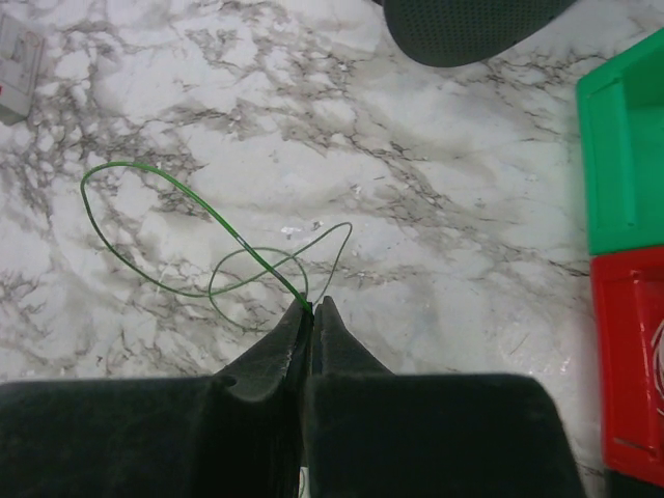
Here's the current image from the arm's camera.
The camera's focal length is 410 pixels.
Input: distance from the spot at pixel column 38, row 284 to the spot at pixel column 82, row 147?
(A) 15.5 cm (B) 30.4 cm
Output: A
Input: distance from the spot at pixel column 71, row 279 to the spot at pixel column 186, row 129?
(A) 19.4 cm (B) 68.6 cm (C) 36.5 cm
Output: A
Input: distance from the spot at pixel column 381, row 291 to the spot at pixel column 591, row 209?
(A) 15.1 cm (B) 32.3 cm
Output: A
